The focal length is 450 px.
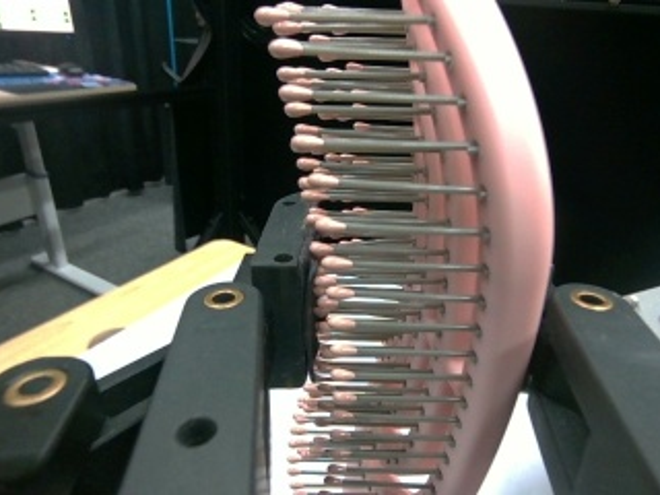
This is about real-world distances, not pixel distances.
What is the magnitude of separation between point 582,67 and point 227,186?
104.8 cm

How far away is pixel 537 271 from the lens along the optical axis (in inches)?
2.66

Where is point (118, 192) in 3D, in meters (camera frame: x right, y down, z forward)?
(-1.105, -0.286, 2.400)

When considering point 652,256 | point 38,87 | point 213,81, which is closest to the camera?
point 652,256

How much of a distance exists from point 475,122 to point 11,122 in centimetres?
118.6

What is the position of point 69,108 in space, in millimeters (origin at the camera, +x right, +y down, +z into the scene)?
(-614, -328, 1082)

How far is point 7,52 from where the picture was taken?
1.536 metres

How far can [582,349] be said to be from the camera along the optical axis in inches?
2.43

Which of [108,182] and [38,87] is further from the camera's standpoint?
[108,182]

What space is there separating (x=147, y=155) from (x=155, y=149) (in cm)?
5.6

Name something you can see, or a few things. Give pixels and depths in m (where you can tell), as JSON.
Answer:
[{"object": "pink hairbrush", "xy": [491, 207], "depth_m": 0.068}, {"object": "bristles", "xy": [380, 145]}]

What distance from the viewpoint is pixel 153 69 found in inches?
92.66

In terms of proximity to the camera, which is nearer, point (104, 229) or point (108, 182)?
point (104, 229)

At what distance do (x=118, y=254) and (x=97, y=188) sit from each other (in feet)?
1.974

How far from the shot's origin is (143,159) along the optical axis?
2.434m

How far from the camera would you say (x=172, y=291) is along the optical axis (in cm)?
55.9

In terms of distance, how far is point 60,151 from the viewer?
6.876ft

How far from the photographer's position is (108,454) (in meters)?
0.063
